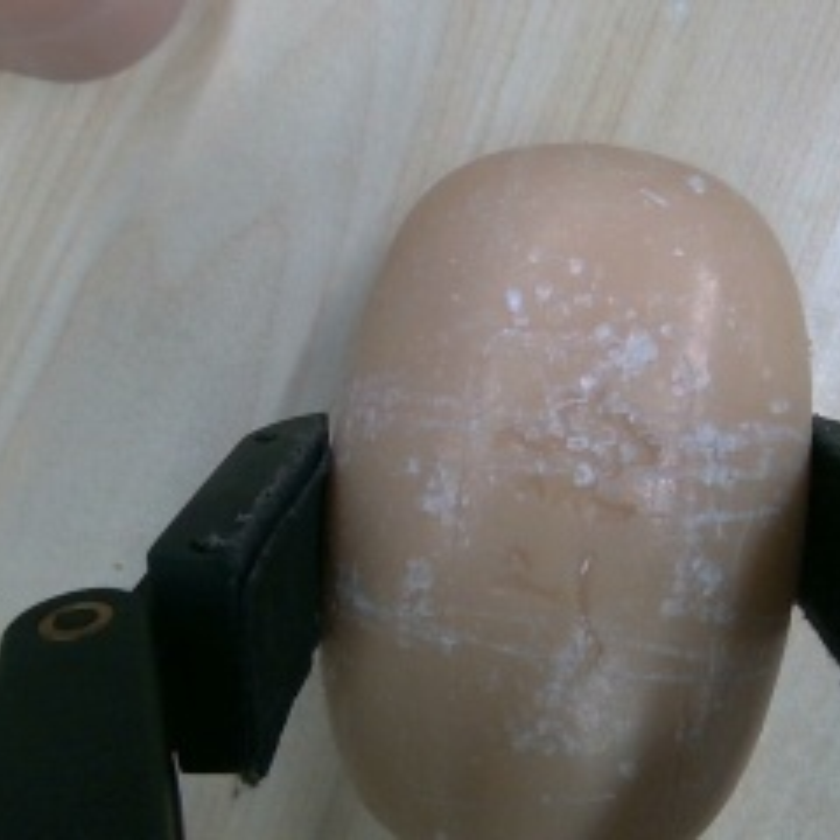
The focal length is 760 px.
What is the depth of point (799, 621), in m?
0.126
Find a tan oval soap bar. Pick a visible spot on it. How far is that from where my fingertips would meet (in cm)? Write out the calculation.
Where the fingertips would meet: at (555, 470), depth ~ 11.4 cm
Tan oval soap bar: at (572, 474), depth ~ 7.5 cm
Forward = object depth - fingertip depth = 7.5 - 11.4 = -3.9 cm
Right of the fingertips ~ -0.2 cm
Down from the fingertips ~ -0.2 cm
Total distance = sqrt(forward**2 + right**2 + down**2) = sqrt((-3.9)**2 + (-0.2)**2 + (-0.2)**2) = 3.9 cm
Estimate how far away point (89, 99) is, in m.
0.127
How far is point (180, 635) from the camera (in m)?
0.067
